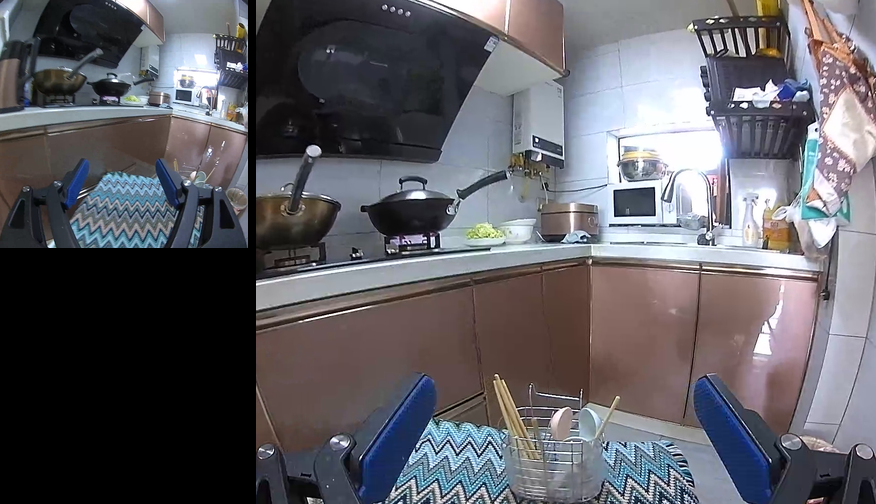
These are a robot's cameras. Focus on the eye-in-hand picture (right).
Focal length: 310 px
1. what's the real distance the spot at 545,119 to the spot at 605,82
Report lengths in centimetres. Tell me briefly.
Between the spot at 545,119 and the spot at 605,82, the distance is 51.0 cm.
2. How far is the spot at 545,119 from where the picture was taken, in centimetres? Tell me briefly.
From the viewpoint of this photo, the spot at 545,119 is 165.8 cm away.
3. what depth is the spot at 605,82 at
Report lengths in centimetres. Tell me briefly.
The distance between the lens and the spot at 605,82 is 176.8 cm.
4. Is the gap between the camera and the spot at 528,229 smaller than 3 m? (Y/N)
Y
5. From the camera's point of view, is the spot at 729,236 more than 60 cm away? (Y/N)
Y
